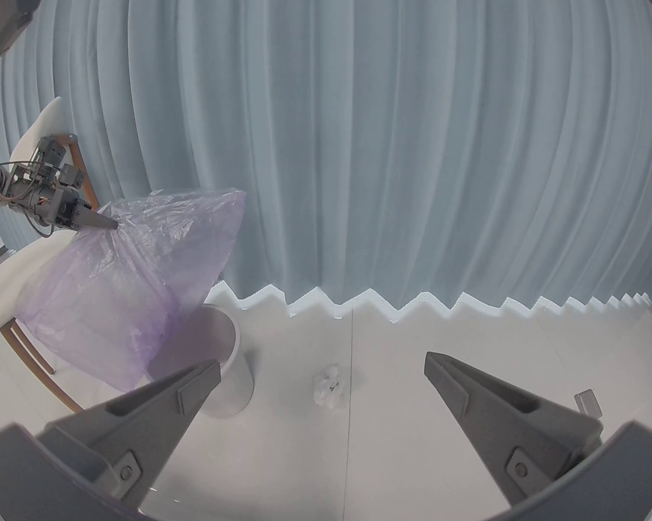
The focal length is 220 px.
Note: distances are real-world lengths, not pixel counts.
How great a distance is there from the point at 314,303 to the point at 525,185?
2.437ft

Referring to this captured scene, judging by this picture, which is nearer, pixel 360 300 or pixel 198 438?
pixel 198 438

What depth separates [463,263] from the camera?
2.040 ft

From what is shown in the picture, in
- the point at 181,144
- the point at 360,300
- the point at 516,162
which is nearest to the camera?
the point at 516,162

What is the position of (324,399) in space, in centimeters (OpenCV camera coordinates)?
(-0.3, 34.9, 51.0)

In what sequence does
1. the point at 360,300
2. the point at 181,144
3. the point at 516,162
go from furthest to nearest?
the point at 360,300, the point at 181,144, the point at 516,162

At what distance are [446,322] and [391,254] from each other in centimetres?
30.0

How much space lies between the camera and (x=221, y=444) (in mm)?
417

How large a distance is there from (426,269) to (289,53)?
694mm

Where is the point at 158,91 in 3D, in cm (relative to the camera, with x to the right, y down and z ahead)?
(-44.9, -44.8, 41.0)

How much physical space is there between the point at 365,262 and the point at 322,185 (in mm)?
275

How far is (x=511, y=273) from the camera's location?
60.9cm

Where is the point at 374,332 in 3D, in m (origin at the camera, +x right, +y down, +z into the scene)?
(0.152, 0.224, 0.678)

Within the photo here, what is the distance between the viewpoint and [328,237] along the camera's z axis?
666mm

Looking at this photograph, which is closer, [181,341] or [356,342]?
[181,341]

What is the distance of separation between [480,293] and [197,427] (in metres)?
0.968

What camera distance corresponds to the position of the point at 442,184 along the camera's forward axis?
0.498m

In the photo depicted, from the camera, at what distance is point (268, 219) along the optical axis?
2.135 feet

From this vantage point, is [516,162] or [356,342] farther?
[356,342]

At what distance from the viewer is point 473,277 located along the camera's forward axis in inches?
25.95

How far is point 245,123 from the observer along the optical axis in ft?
1.721

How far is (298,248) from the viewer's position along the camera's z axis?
668mm

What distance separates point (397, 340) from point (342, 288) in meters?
0.238
